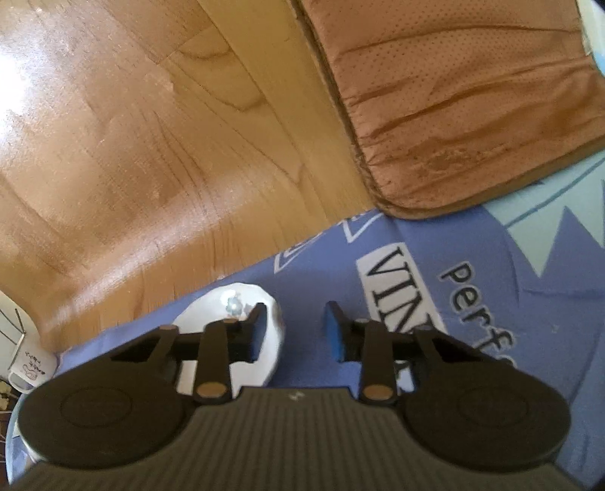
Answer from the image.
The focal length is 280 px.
Question: How far is the small plate located at (230,302) from where the picture was taken?
Answer: 0.175 metres.

Question: Please compare the spot at pixel (97,182) and the spot at pixel (113,249) and say which is nearer to the camera.
Answer: The spot at pixel (97,182).

Question: From the camera, how far is the spot at pixel (357,251)?
Answer: 0.180 metres.

Question: How much farther from the viewer is the spot at pixel (376,199) than the spot at pixel (428,411)?
Answer: 0.158 metres.

